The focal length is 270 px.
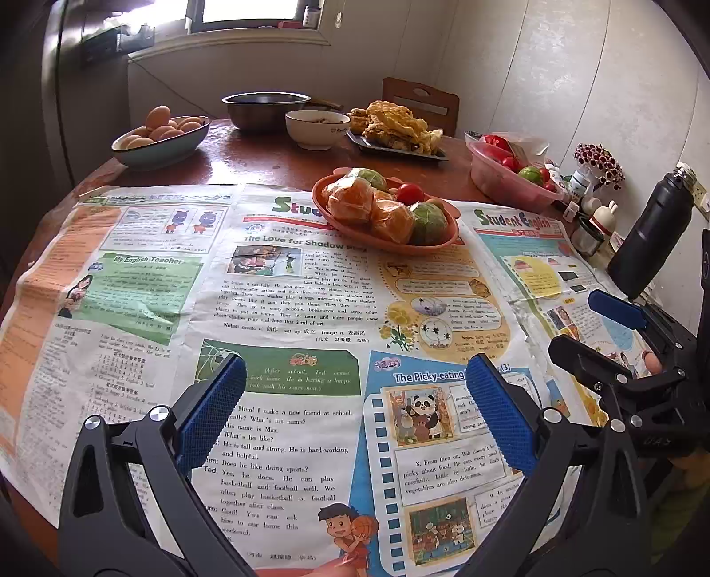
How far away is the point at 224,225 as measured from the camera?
0.246m

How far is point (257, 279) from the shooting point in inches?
8.15

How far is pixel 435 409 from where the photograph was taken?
159 mm

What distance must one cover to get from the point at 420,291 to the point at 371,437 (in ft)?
0.430

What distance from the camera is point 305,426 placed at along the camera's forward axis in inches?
5.48

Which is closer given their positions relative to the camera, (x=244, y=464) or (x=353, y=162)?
(x=244, y=464)

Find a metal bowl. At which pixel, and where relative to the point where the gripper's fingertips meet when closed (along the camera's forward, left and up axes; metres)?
[266, 109], offset (0.280, 0.161, 0.356)

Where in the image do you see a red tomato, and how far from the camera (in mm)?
[409,193], 270 mm

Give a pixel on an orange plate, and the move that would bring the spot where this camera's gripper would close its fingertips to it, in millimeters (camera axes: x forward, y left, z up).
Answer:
(448, 235), offset (137, -97, 84)

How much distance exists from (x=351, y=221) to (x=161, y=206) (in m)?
0.224

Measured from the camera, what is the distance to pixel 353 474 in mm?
123

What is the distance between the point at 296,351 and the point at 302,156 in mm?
345

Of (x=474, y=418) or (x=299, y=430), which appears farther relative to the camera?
(x=474, y=418)

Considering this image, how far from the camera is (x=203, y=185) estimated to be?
0.933 feet

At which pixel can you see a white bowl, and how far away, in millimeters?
(317, 129), 383 millimeters

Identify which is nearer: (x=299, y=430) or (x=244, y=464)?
(x=244, y=464)

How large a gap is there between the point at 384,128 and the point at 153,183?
0.427 meters

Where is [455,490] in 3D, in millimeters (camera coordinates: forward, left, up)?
(120, -60, -122)

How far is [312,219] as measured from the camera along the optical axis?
27.4 cm

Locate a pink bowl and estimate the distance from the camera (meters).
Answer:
(506,187), 0.387 meters

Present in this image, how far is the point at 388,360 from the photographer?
180mm

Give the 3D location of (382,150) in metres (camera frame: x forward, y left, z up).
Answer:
(0.443, -0.049, 0.236)

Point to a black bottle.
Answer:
(652, 231)
